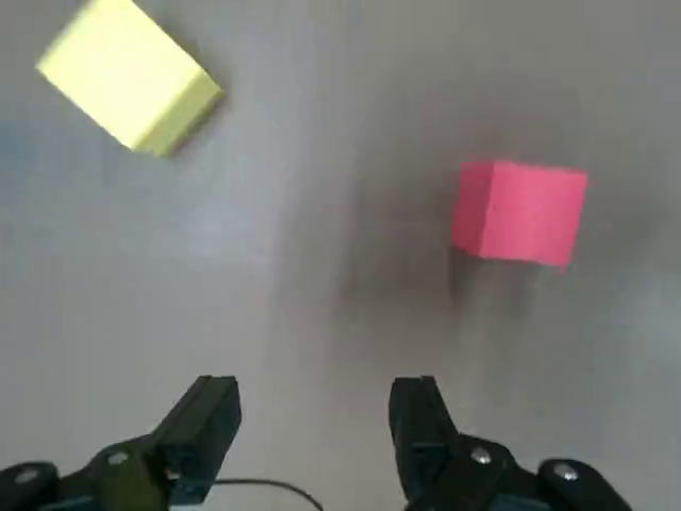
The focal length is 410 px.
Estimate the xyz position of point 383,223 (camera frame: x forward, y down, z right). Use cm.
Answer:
(30.7, -2.7, 3.0)

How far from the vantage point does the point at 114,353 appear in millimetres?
309

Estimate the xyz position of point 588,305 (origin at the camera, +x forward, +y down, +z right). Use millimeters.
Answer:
(333, 37, 200)

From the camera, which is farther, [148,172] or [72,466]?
[72,466]

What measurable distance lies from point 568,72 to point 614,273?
0.160 metres

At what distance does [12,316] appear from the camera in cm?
29.8

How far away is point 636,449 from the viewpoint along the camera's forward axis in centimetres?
36.2

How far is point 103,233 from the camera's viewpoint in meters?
0.293

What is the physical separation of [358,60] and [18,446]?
1.270 ft

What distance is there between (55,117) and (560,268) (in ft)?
1.261

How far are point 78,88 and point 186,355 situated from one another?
19.1 cm

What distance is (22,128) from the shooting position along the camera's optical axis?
276 mm

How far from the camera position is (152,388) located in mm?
316

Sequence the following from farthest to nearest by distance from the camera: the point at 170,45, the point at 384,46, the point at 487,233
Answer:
the point at 384,46
the point at 487,233
the point at 170,45

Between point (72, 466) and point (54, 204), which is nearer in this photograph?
point (54, 204)

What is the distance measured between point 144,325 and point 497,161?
291 millimetres

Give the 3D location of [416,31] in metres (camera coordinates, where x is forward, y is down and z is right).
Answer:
(0.284, -0.159, 0.051)

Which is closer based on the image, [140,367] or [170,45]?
[170,45]

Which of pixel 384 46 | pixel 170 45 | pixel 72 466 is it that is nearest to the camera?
pixel 170 45

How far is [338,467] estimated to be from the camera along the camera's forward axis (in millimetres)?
342

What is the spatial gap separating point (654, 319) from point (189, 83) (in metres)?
0.392

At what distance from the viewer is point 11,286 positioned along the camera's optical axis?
0.295 metres

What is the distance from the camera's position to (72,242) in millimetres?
292
